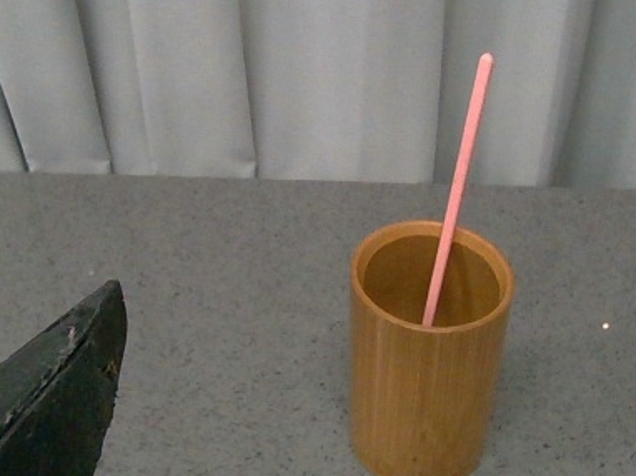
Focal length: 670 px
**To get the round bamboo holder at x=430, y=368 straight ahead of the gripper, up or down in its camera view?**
down

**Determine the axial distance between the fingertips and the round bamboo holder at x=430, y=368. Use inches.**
5.7 in

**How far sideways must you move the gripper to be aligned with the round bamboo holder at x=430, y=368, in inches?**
1.5 in right

